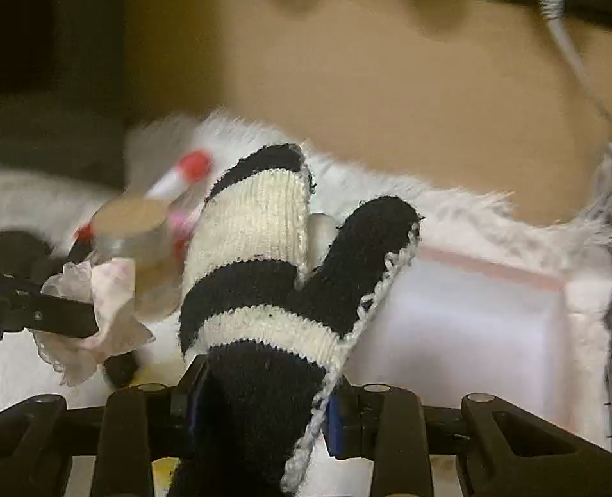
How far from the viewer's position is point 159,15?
1.671 feet

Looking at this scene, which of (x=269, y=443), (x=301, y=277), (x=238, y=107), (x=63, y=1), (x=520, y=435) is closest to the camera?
(x=520, y=435)

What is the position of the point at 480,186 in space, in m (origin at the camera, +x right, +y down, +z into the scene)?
(0.193, -0.067, 0.498)

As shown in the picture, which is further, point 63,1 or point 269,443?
point 63,1

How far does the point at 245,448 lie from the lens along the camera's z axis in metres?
0.10

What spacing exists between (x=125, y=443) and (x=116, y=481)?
0.01m

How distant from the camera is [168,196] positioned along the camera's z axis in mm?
509

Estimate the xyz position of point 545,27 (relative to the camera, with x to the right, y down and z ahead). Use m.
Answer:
(0.239, -0.216, 0.391)

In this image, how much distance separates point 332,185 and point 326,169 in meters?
0.02

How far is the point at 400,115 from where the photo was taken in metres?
0.49

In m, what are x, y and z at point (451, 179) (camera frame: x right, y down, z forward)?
(0.160, -0.076, 0.505)

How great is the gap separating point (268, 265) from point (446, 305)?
381 millimetres

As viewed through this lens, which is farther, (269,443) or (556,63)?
(556,63)

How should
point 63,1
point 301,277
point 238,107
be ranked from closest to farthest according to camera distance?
point 301,277, point 63,1, point 238,107

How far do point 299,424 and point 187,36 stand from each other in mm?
523

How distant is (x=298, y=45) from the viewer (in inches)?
19.08

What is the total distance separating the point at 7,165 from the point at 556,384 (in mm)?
671

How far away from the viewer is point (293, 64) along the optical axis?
497 mm

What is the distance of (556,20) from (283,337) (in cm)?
38.1

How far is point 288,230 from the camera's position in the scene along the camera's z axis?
13.0 centimetres

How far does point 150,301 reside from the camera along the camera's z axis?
0.43 m

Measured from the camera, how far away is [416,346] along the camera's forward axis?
1.450 feet
